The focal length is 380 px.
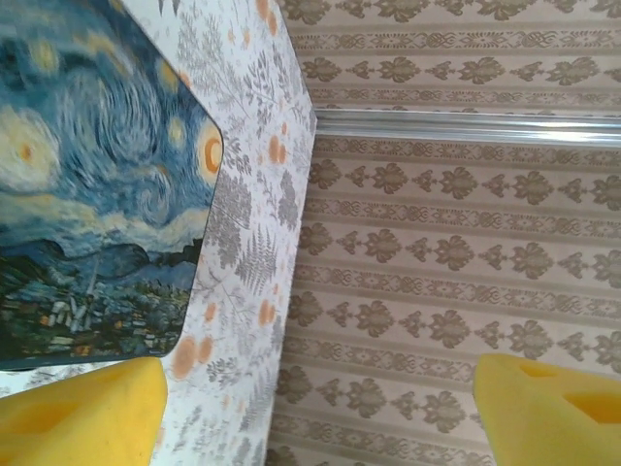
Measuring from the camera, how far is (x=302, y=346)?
718 mm

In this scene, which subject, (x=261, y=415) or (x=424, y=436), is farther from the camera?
(x=424, y=436)

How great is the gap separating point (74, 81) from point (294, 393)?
675 millimetres

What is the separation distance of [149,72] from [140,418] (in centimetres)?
13.2

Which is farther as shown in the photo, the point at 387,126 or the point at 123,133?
the point at 387,126

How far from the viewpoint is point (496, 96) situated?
68.0 cm

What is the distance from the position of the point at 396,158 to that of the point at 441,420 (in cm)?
49.9

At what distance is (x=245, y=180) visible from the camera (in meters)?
0.452

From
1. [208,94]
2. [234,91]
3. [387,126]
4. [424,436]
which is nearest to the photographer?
[208,94]

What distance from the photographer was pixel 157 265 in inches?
6.82

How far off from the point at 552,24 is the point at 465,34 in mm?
111

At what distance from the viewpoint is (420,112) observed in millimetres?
758

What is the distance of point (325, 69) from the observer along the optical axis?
67.4cm

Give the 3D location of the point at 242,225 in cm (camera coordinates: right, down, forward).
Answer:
(-8.6, -0.9, 45.2)

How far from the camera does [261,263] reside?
0.530m

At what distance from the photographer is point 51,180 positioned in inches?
4.56

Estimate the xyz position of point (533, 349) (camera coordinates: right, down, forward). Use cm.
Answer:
(38.1, 20.0, 65.0)
